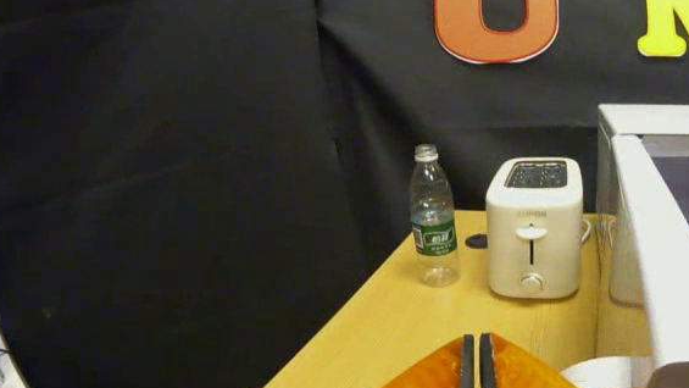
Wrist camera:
Find the distance between the surface at column 537, row 134 and the camera.
68.6 centimetres

From this vantage point, how far off is the surface at column 294, row 94?
76.3 centimetres

Is it the case that the surface at column 323, row 380 is closer to the camera than the surface at column 200, row 99?
yes

Is the surface at column 251, row 210 more distant from the camera than 97 centimetres?
no

For this image, determine the depth of the surface at column 609, row 70.
59.2 centimetres

Give me the depth of the surface at column 192, row 270.
69.4 centimetres

Not the pixel distance, the real one: how far is the surface at column 609, row 70 from the surface at column 294, row 94?
63.5 centimetres

